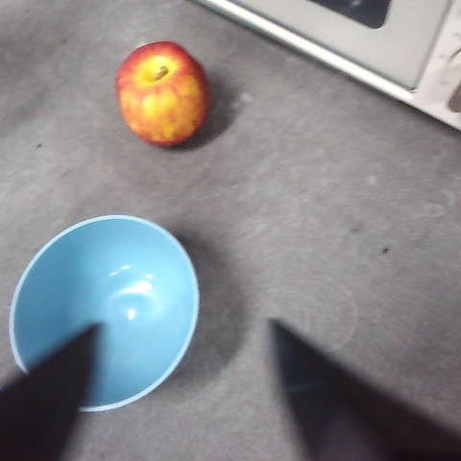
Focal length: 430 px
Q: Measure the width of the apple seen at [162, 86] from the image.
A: 0.075m
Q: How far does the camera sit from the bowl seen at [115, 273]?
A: 0.321m
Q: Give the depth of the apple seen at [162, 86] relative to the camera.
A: 0.313m
